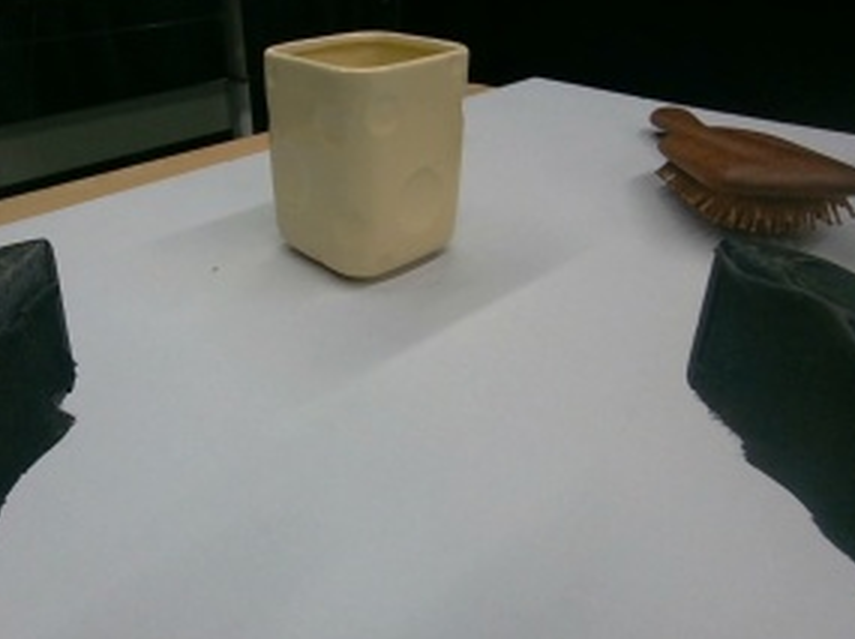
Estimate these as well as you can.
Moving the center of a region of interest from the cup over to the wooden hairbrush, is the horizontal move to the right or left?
right

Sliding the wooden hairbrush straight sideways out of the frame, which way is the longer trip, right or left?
left

